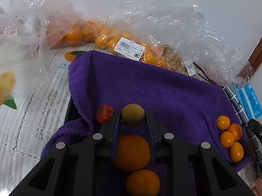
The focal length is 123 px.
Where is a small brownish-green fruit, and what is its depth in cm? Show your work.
Position in the image: (133, 115)
Edges: (121, 115), (145, 115)
Apparent size = 145 - 121 = 24 px
Real size ~ 2.2 cm
Distance from the camera = focal length * real size / apparent size = 123 * 2.2 / 24 = 11.3 cm
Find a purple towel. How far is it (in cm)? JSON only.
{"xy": [154, 87], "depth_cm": 21.4}
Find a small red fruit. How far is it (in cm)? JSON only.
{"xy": [104, 114], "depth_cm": 12.7}
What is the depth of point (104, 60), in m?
0.180
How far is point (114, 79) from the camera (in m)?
0.186
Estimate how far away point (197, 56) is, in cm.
30.8
